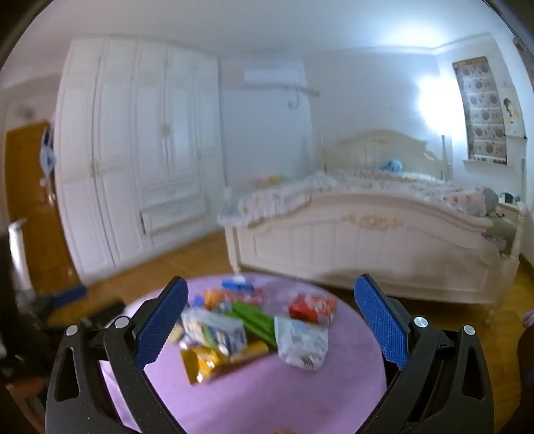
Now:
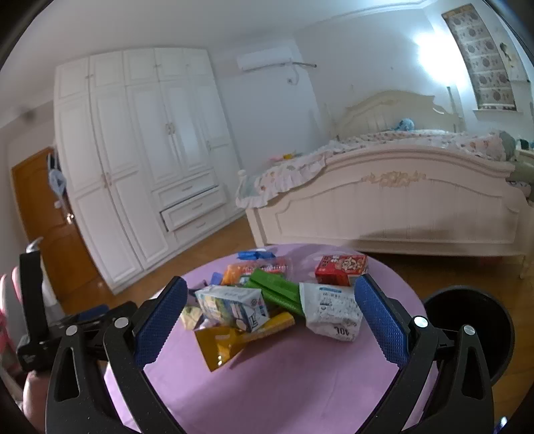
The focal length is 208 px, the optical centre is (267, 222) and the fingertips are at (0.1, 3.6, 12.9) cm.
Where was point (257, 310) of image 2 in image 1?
[238, 338]
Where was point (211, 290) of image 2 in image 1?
[196, 313]
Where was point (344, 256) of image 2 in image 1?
[316, 296]
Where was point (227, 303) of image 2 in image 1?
[213, 330]
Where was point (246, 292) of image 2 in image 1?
[230, 321]
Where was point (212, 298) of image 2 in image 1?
[198, 323]
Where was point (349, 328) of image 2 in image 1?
[314, 361]
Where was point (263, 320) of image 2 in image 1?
[242, 347]
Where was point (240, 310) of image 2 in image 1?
[225, 338]
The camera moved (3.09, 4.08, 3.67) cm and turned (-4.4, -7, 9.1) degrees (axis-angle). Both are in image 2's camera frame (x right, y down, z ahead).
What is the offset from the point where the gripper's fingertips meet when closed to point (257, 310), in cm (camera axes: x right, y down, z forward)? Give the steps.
Match in image 1: (238, 338)
Lens distortion: noticeable, but triangulation still works here
Corrected for the turn = (238, 338) rotated by (4.4, 7, -9.1) degrees = (281, 318)
Parallax in x = 281 - 257 = 24 px
Pixels from centre = 281 - 267 = 14 px
Depth = (focal length * move right - pixels from centre * move ahead) / parallax = (208 * 3.09 - 14 * 3.67) / 24 = (642.72 - 51.38) / 24 = 591.34 / 24 = 24.6 cm
Right of the camera ≈ -1.3 cm
Down from the camera ≈ 11.2 cm
Offset = (right, down, depth) - fingertips = (-1.3, 11.2, 24.6) - (0.1, 3.6, 12.9) = (-1.4, 7.6, 11.7) cm
Would the fingertips close on that exact spot? no
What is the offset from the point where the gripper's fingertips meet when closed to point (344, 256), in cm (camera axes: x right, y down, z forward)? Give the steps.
Match in image 1: (316, 296)
Lens distortion: too large to triangulate
Depth by eye ≈ 35.1 cm
Right of the camera ≈ 13.8 cm
Down from the camera ≈ 6.0 cm
Offset = (right, down, depth) - fingertips = (13.8, 6.0, 35.1) - (0.1, 3.6, 12.9) = (13.7, 2.4, 22.2) cm
Would the fingertips close on that exact spot? no
